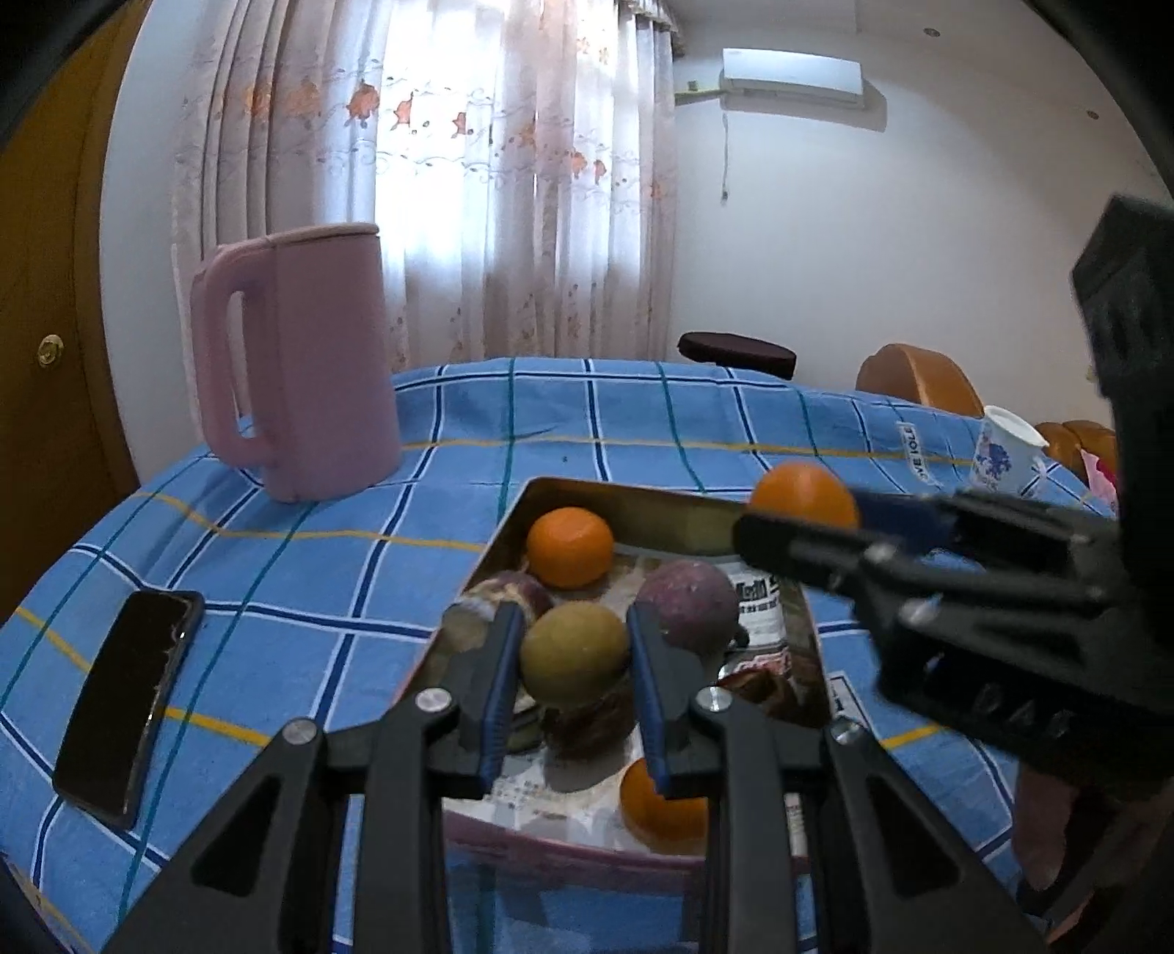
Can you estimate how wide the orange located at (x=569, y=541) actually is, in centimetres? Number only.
4.7
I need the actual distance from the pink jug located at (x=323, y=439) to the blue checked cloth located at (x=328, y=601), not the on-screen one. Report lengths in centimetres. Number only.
14.3
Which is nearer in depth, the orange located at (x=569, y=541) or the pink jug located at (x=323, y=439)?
orange
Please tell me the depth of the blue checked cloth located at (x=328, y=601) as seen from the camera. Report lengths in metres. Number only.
0.219
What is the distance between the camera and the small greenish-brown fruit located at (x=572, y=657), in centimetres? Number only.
10.0
